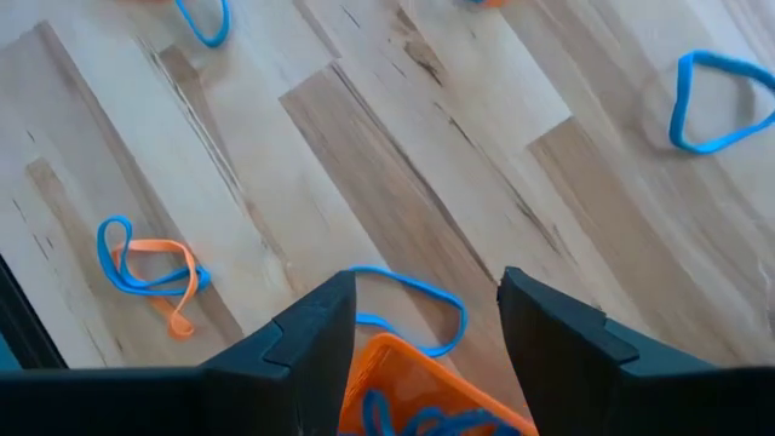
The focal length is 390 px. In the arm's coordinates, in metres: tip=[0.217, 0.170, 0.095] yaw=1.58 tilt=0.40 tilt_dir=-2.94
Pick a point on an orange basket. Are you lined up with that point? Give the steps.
Orange basket: pixel (394, 369)
Where the gripper would land: (430, 257)
Error right in the image ≈ -0.020 m
Error up in the image ≈ -0.060 m
Image right, in the arm's axes = (cos(yaw), sin(yaw)) = (cos(1.58), sin(1.58)) = (-0.009, 1.000)
Image up, in the arm's axes = (-sin(yaw), cos(yaw)) = (-1.000, -0.009)
Move = error right · image right + error up · image up = -0.020 · (-0.009, 1.000) + (-0.060) · (-1.000, -0.009) = (0.060, -0.019) m
Target = tip + move = (0.217, 0.170) + (0.060, -0.019) = (0.277, 0.151) m
Distance to move = √(0.060² + (-0.019)²) = 0.063 m
Lined up (within 0.02 m)? 0.063 ≥ 0.02, so no
